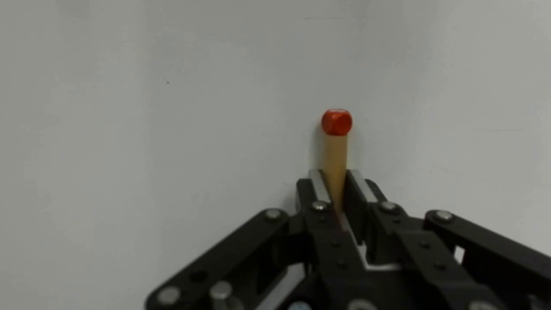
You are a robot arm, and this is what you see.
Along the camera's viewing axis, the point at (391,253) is 106 mm out.
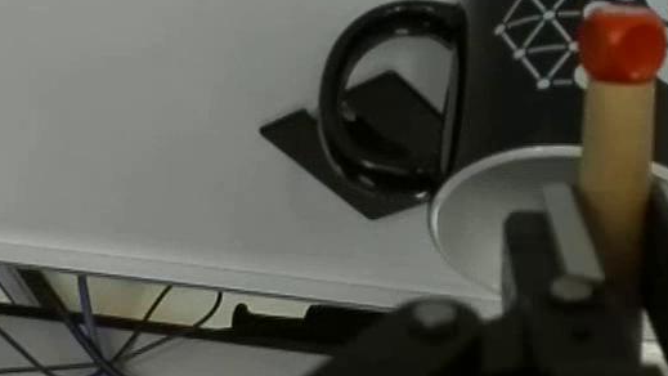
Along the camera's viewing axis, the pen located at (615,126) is 154 mm out.
